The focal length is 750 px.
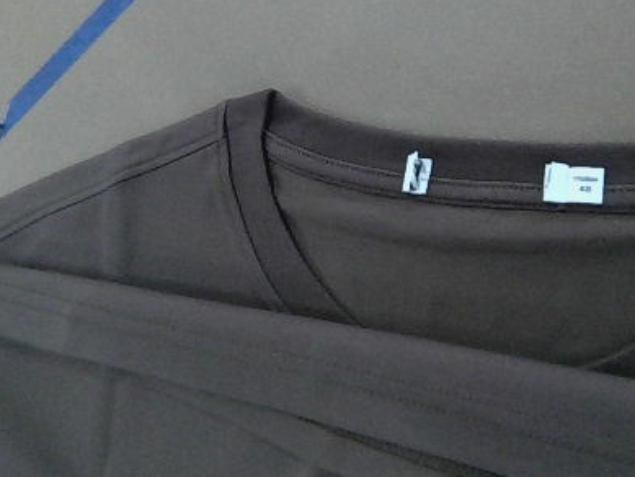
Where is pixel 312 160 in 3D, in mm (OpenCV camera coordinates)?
(-2, -29, 282)

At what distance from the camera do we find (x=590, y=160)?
24.3 centimetres

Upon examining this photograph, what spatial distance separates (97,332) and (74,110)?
9.3 cm

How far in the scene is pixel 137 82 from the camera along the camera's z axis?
311mm

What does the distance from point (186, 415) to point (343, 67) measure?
149 millimetres

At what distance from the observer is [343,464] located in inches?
10.99

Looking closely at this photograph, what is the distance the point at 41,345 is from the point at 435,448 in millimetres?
170

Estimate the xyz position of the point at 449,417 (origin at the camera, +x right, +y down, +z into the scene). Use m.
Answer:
(0.045, 0.061, 0.260)

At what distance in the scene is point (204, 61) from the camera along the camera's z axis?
0.981ft

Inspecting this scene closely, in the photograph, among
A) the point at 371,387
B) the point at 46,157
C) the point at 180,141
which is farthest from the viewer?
the point at 46,157

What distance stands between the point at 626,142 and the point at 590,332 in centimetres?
6.4

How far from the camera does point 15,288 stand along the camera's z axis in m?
0.330

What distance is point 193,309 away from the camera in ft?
0.982

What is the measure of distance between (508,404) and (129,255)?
0.527 feet

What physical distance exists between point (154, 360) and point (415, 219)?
119 mm

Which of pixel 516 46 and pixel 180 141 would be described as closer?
pixel 516 46

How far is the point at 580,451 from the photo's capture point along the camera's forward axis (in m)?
0.244

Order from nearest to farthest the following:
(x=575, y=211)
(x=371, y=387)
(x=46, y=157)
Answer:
(x=575, y=211)
(x=371, y=387)
(x=46, y=157)

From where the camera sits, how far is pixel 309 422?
0.929 feet

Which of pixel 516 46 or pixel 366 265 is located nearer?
pixel 516 46

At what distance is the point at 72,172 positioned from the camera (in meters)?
0.323

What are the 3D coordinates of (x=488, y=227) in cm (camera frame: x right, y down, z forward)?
(5.9, -0.4, 25.6)

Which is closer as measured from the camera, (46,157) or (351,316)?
(351,316)
